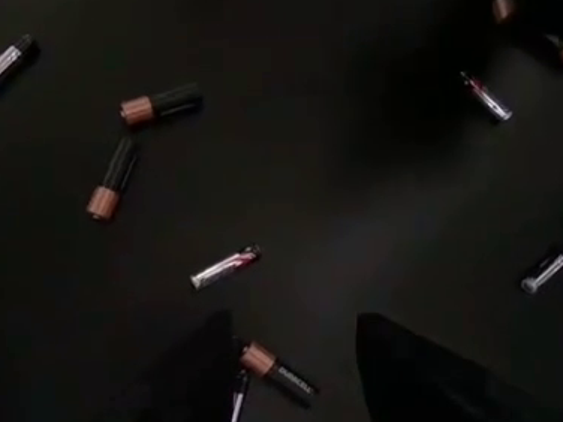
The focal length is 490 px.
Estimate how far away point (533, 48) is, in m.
0.35
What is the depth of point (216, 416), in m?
0.08
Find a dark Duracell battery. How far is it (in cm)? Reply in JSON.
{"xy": [258, 359], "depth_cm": 27.1}
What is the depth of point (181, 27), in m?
0.31
